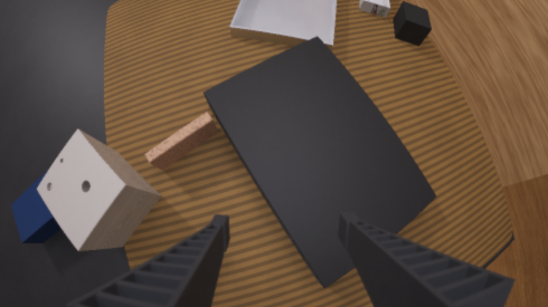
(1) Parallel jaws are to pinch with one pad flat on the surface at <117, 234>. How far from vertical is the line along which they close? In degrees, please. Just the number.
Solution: 90
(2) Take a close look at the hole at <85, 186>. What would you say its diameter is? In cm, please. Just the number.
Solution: 0.9
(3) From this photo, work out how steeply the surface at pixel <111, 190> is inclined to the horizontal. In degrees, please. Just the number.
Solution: 1
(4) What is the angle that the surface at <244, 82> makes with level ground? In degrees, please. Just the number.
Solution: 0
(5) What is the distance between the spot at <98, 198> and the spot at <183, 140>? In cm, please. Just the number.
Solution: 8.7
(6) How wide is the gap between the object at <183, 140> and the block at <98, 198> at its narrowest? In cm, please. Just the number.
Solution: 1.9
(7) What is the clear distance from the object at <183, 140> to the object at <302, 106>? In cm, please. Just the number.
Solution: 0.4
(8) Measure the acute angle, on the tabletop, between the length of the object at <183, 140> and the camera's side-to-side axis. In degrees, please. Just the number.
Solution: 36
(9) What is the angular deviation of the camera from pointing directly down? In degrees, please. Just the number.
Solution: 15
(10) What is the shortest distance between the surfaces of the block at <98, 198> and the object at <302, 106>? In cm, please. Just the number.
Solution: 8.3
